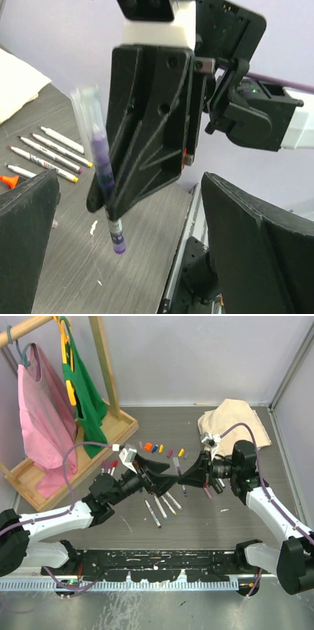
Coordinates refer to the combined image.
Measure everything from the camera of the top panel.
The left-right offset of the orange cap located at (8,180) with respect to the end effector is 7 inches to the left.
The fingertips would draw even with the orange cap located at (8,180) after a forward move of 6 inches.
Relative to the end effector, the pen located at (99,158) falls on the left.
